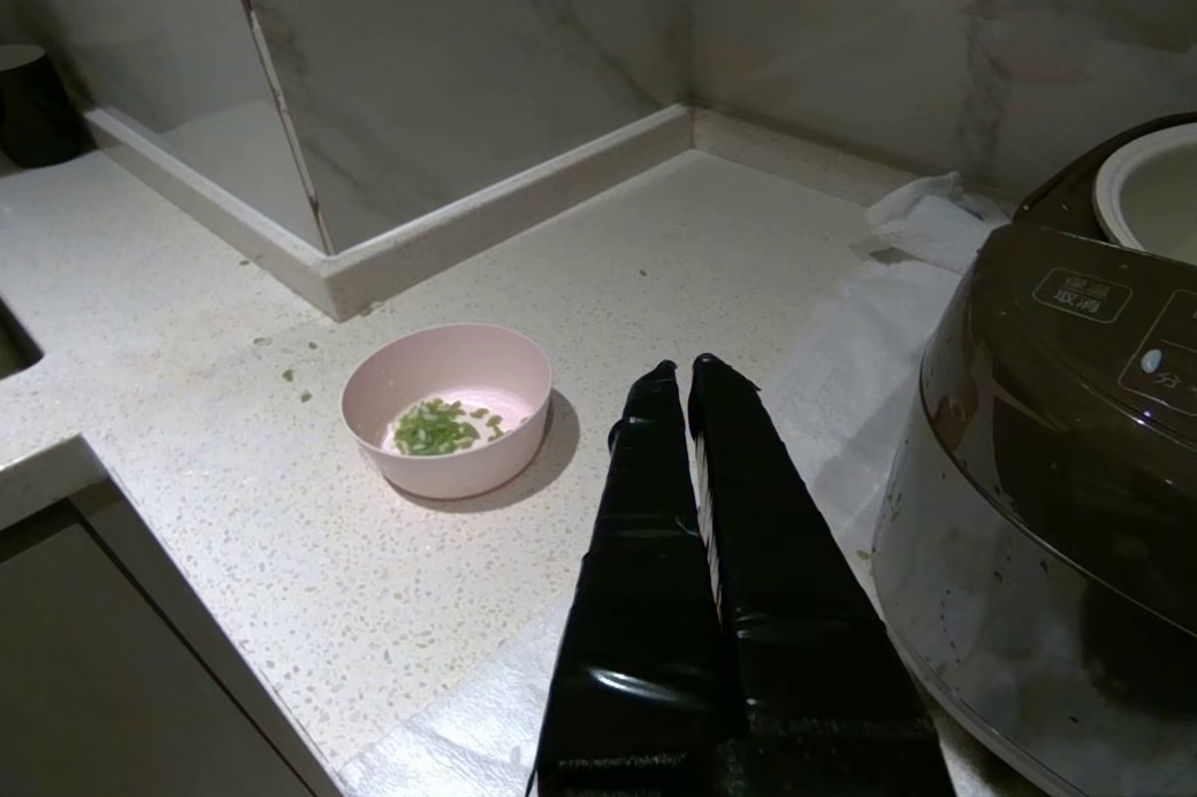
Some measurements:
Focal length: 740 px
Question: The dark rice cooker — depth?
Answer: Approximately 17.6 cm.

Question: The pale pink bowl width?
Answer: Approximately 11.6 cm.

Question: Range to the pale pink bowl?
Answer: Approximately 37.8 cm.

